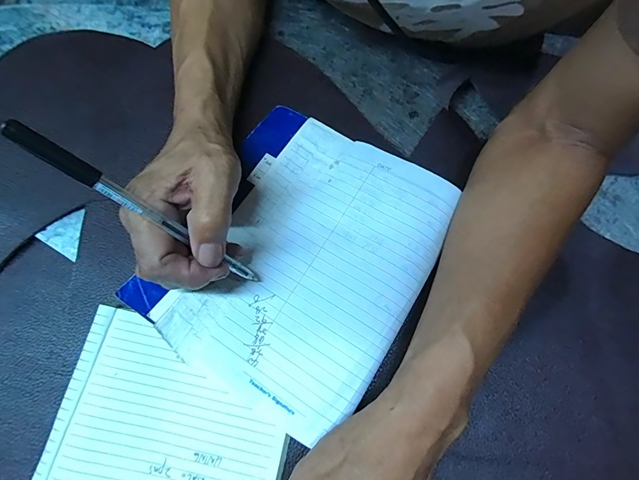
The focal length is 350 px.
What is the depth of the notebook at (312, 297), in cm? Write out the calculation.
Edges: (379, 148), (216, 378)
Actual size ≈ 21.0 cm
Size in pixels = sqrt((379 - 216)^2 + (378 - 148)^2) = 282 px
Depth = focal length * actual size / size in pixels = 350 * 21.0 / 282 = 26.1 cm
